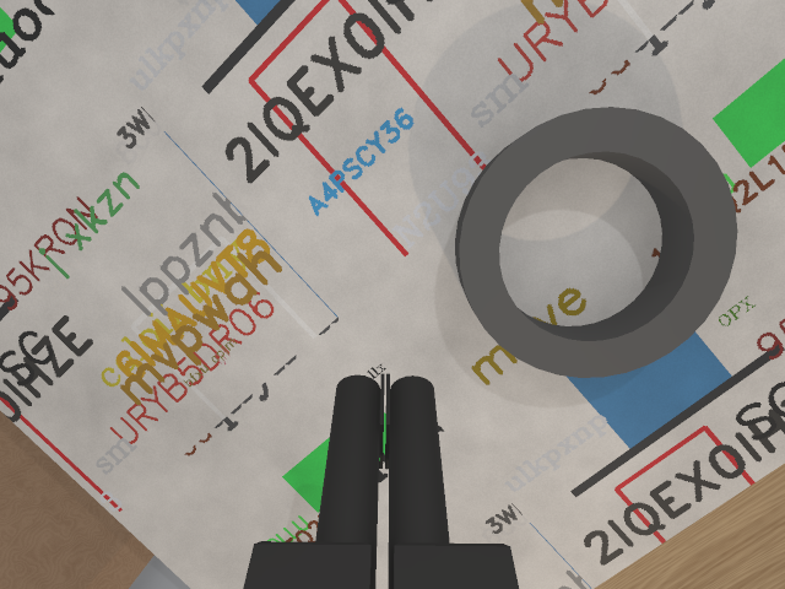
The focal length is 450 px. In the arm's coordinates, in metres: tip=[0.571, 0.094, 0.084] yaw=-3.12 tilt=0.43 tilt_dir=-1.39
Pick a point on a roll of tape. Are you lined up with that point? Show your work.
Roll of tape: at (677, 271)
Spot straight below the gripper: (398, 326)
Gap right in the image ≈ 0.116 m
Gap up in the image ≈ 0.033 m
Image right, in the arm's axes = (cos(yaw), sin(yaw)) = (cos(-3.12), sin(-3.12)) = (-1.000, -0.022)
Image up, in the arm's axes = (-sin(yaw), cos(yaw)) = (0.022, -1.000)
Move = gap right × image right + gap up × image up = 0.116 × (-1.000, -0.022) + 0.033 × (0.022, -1.000) = (-0.115, -0.036) m
Target = tip + move = (0.571, 0.094) + (-0.115, -0.036) = (0.456, 0.058) m
Length of the move = √((-0.115)² + (-0.036)²) = 0.121 m
Lined up (within 0.02 m)? 0.121 ≥ 0.02, so no
